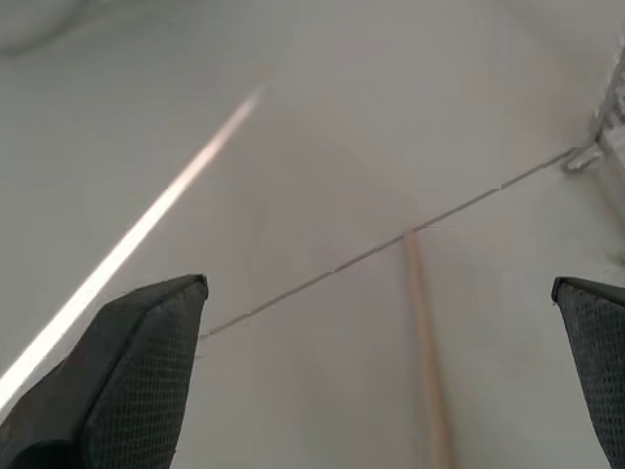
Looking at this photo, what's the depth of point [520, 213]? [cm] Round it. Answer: The depth is 24 cm.
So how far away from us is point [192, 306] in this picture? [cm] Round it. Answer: Roughly 10 cm.
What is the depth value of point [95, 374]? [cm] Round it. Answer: Maybe 6 cm.
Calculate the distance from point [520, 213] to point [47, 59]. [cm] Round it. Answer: Best guess: 37 cm.
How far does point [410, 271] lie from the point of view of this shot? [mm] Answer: Maybe 239 mm.
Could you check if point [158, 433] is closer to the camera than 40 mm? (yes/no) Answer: No
